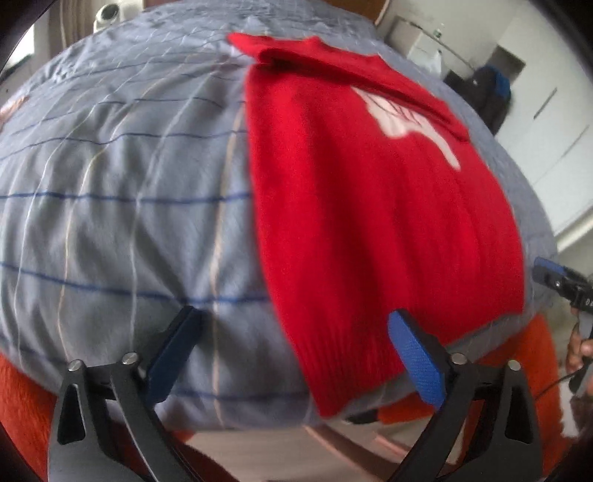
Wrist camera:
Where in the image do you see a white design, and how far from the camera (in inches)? 403,115, 7 inches
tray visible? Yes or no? no
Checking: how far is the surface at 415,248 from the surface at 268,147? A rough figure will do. About 4 inches.
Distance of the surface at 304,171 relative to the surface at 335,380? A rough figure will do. It comes to 4 inches.
